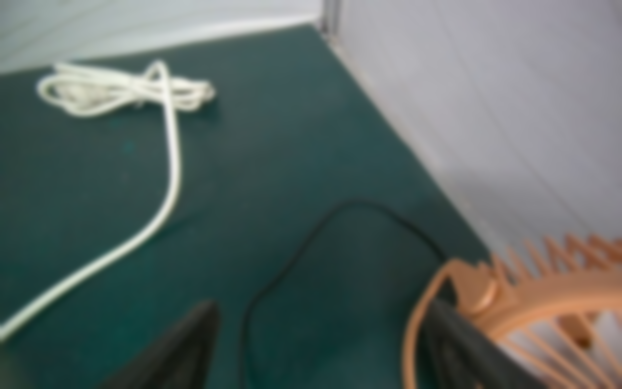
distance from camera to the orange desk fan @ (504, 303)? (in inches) 4.2 inches
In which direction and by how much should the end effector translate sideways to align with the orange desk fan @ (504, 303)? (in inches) right: 3.6 inches
